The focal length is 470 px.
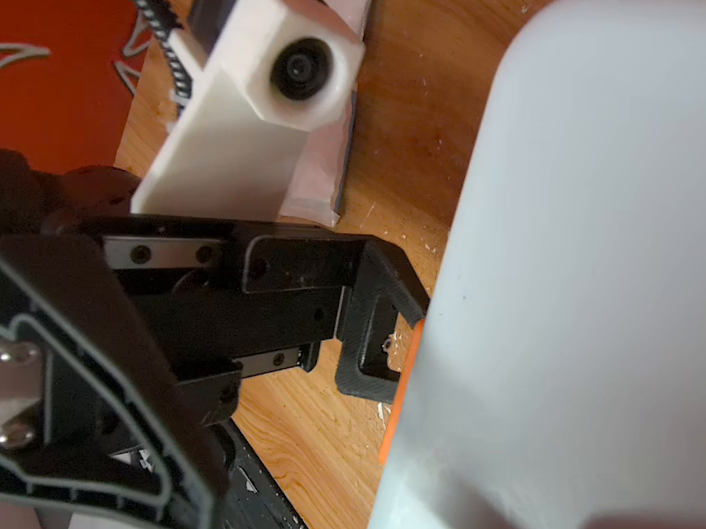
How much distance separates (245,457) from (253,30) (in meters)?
0.35

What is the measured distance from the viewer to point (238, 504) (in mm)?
412

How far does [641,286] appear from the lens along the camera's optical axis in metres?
0.08

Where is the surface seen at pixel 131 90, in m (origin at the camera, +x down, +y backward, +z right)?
(-0.189, -0.641, -0.252)

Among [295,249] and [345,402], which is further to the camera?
[345,402]

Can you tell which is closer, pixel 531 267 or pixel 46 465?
pixel 531 267

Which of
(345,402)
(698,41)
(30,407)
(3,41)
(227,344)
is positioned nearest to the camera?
(698,41)

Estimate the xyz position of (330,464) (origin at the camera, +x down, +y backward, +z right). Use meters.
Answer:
(0.137, -0.342, -0.015)

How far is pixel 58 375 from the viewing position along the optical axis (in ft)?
0.42

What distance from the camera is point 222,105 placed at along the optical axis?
15.0cm

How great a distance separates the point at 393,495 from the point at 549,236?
0.07 meters

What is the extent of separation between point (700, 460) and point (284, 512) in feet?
1.16

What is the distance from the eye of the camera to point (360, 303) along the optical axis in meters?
0.21

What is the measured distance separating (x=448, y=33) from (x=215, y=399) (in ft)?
0.83

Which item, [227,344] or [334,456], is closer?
[227,344]

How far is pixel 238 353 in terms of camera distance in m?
0.19

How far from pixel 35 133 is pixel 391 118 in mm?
469

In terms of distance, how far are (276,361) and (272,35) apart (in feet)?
0.37

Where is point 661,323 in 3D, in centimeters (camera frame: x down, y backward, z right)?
(1.0, -7.8, 5.8)

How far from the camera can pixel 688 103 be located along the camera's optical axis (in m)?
0.08

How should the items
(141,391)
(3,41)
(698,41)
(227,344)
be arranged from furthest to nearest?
(3,41) > (227,344) > (141,391) > (698,41)

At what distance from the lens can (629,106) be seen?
8.7 centimetres

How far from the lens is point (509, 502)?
0.10 meters
